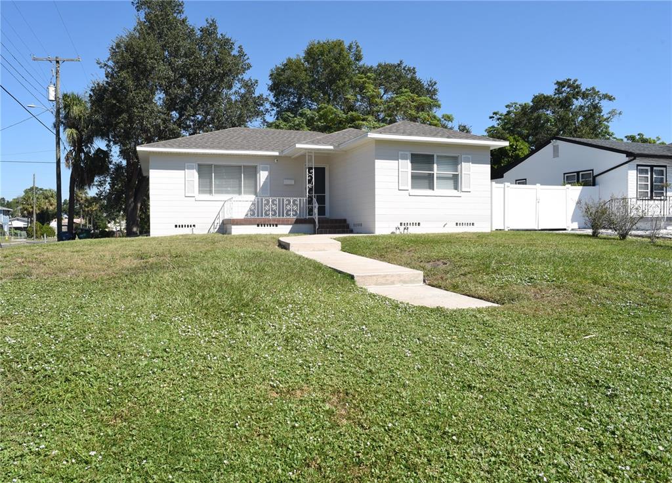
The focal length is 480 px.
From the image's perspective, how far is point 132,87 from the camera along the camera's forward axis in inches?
955

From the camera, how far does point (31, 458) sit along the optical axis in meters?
2.75

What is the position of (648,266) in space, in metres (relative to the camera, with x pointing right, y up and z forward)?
(5.20, -0.42, 7.95)

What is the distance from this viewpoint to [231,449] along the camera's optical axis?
2877mm

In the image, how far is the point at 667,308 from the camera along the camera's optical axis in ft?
18.5

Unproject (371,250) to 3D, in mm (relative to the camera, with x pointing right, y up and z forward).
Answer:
(816, -195, 10883)

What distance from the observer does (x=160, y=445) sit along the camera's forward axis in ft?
9.45

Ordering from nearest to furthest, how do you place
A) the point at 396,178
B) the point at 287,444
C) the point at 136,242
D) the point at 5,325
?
the point at 287,444, the point at 5,325, the point at 136,242, the point at 396,178

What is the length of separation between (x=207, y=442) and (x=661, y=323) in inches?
190

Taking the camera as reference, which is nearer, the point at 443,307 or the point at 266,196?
the point at 443,307

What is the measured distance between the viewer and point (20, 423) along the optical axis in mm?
3068

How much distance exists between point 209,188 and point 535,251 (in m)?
11.6

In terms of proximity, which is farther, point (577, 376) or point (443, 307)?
point (443, 307)

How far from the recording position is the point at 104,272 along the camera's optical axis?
736 cm

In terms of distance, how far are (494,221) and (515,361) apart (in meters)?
14.4

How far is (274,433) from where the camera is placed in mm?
3039

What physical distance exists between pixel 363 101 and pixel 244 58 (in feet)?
38.0

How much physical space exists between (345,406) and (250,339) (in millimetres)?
1410

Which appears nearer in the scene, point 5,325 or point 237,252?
point 5,325

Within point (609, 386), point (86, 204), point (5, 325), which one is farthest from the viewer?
point (86, 204)

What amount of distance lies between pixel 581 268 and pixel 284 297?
4.96 metres

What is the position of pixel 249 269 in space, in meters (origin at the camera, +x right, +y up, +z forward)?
(-1.36, -0.43, 7.48)

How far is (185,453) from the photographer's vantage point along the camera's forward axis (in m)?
2.83
